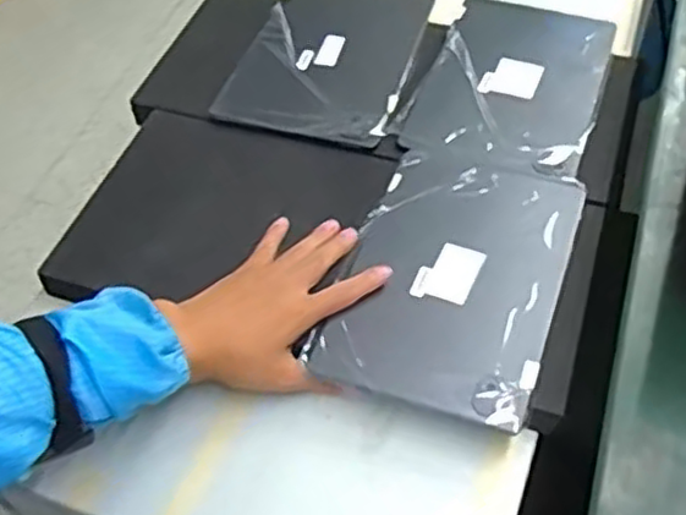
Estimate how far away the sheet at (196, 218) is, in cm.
70.3
